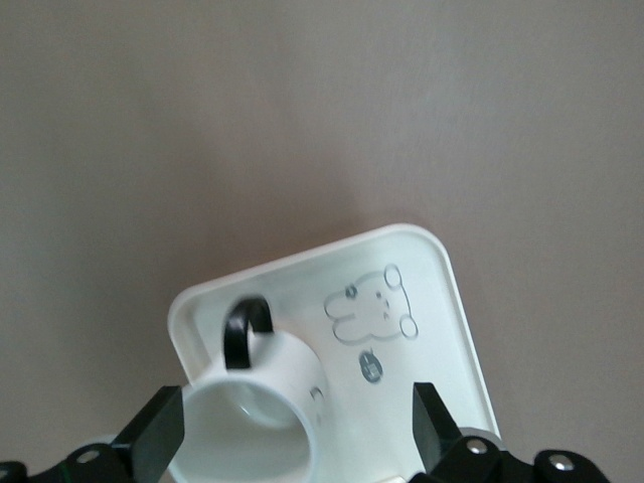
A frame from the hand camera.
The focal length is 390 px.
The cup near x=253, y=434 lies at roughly 29.1 centimetres from the camera.
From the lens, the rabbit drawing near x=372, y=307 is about 29.4 centimetres away.
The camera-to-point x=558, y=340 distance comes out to 28.8 centimetres.
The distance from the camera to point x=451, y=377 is 29.8 centimetres.
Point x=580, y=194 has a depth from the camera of 26.7 centimetres.
